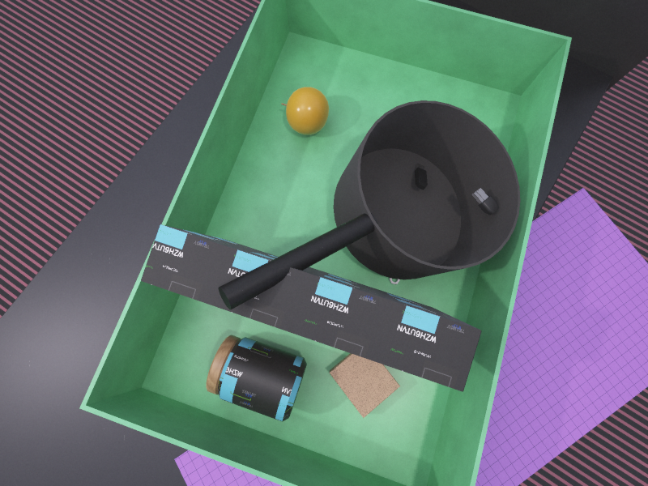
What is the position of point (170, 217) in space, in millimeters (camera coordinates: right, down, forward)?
(-178, -30, 429)

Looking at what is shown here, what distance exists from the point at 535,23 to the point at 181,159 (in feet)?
1.981

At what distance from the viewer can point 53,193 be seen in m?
1.403

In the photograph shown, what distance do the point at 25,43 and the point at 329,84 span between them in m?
1.689

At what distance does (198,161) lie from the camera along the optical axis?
1.488 ft

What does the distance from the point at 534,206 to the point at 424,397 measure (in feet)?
0.907

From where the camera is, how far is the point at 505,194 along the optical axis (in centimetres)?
45.4

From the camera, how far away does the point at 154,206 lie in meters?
0.557

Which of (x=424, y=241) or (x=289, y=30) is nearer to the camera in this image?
(x=424, y=241)

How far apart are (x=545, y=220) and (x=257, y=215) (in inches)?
16.72

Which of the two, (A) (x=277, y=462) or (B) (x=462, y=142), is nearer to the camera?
(A) (x=277, y=462)

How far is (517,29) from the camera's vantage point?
483 millimetres

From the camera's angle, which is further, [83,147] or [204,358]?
[83,147]

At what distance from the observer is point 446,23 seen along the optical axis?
20.03 inches

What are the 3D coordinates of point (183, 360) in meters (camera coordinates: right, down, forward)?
(-0.191, 0.159, 0.502)

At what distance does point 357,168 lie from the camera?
394 mm

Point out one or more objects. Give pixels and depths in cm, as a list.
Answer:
- box (319,307): 33.1 cm
- jar (256,377): 42.3 cm
- pot (407,207): 52.2 cm

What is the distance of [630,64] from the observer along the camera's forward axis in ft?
1.862
